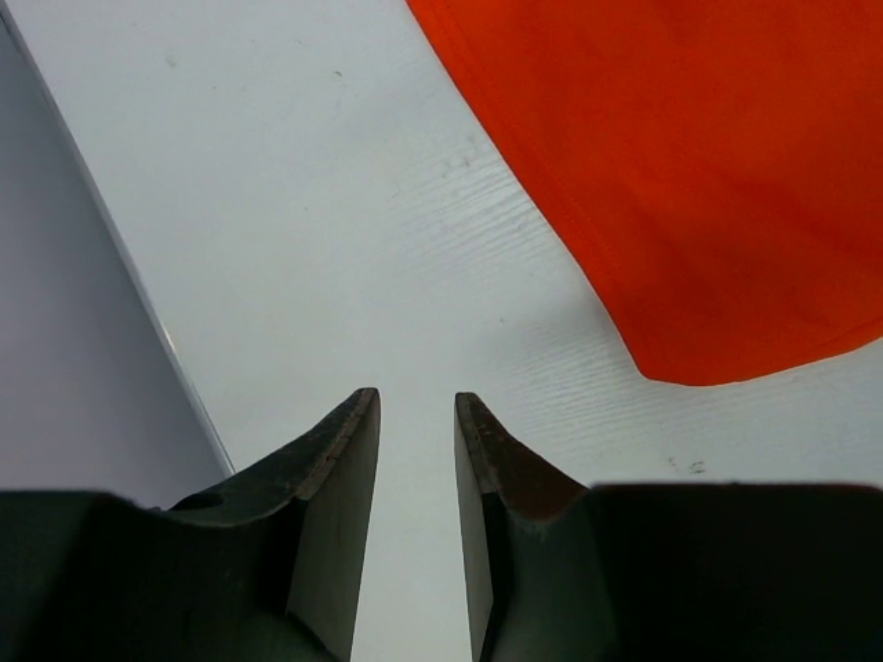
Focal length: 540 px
The fingertips would draw even with the bright orange-red soft cloth t-shirt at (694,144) after a forward move of 4.8 inches.
Taken left-right from the claw, the bright orange-red soft cloth t-shirt is located 4.4 inches right.
